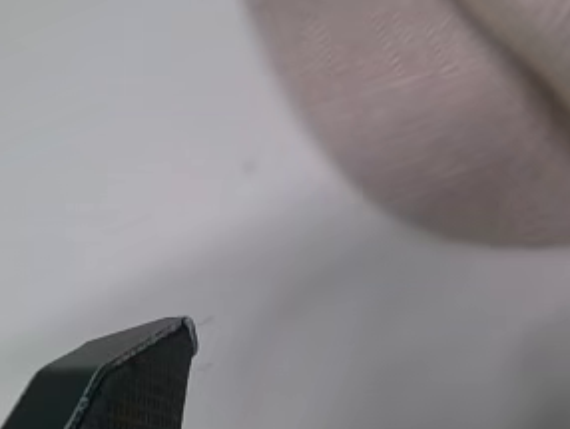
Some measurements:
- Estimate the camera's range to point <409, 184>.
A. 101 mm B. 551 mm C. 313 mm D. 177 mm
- D. 177 mm
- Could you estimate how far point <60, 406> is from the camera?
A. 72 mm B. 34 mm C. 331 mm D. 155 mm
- A. 72 mm
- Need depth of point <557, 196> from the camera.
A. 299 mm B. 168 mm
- B. 168 mm
